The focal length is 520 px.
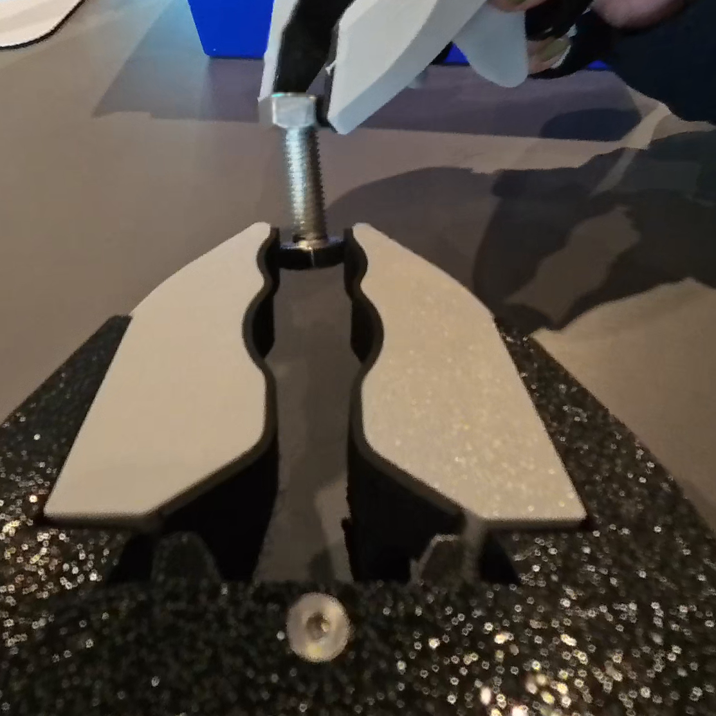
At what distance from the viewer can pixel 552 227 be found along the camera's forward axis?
0.763 feet

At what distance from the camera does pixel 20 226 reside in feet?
0.737

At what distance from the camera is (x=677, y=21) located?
182 mm

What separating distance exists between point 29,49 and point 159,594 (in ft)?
1.339

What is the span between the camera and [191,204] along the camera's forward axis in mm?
236

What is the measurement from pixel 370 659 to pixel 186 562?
0.022m

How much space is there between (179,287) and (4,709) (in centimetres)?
6.7

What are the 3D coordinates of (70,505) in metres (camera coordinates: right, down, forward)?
(-0.036, 0.017, 0.065)

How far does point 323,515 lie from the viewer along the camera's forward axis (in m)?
0.168

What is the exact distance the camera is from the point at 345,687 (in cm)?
5.2

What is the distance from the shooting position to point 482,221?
9.20 inches

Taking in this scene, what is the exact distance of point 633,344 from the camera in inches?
7.99

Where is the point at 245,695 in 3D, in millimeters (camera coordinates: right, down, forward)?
(-10, 28, 51)
